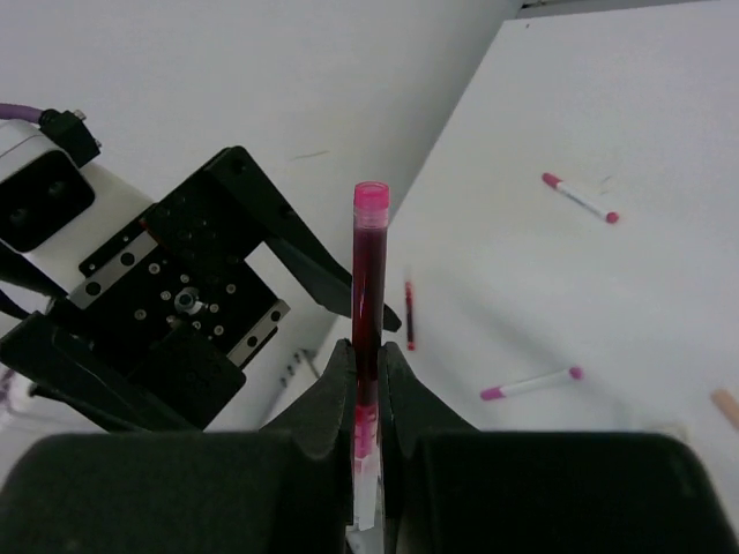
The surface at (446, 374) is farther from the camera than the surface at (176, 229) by 38cm.
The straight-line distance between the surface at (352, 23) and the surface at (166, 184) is 40cm.
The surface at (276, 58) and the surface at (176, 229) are 60cm apart.
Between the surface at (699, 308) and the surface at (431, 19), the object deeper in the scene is the surface at (431, 19).
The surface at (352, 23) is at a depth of 75cm.
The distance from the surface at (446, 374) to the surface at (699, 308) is 30cm.
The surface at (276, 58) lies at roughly 72cm from the camera.
